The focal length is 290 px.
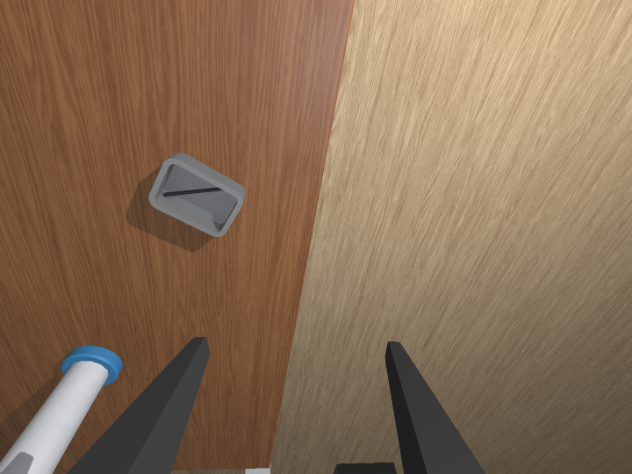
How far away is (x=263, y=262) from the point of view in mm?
449

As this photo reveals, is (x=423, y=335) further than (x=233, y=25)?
Yes

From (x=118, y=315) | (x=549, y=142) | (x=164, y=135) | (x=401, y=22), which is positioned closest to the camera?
(x=164, y=135)

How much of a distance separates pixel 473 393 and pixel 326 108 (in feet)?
8.35

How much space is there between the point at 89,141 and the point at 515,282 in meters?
1.95

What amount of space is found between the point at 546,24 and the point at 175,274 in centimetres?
144.7

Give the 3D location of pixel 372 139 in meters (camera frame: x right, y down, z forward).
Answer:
(0.231, -0.399, 1.166)

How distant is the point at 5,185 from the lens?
358 millimetres

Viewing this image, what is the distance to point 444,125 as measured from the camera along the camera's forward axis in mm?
1166

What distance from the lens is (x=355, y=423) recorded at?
87.35 inches

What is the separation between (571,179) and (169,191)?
1705 mm

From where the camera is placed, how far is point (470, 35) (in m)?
1.02

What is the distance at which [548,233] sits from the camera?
58.39 inches

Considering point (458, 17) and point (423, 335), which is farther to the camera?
point (423, 335)

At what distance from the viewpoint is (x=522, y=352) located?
6.438 ft

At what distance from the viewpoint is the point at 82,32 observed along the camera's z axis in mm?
292

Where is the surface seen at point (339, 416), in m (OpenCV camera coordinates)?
(0.175, 1.350, 2.149)
